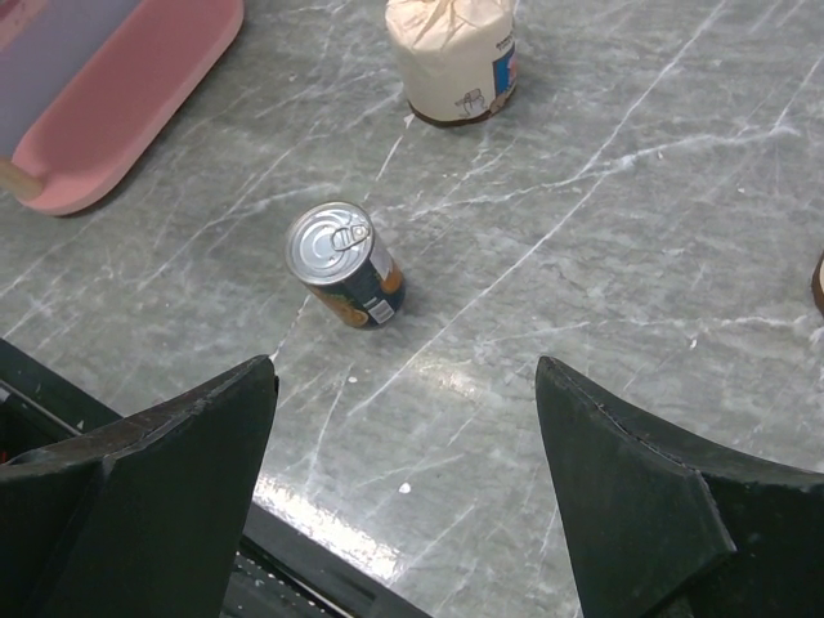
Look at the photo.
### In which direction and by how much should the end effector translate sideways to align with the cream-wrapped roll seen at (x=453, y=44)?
3.0 centimetres right

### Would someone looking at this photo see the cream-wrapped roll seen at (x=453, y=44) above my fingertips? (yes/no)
yes

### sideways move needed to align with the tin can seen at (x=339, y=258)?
5.9 centimetres left

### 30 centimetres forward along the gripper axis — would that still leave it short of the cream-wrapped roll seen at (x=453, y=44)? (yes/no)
yes

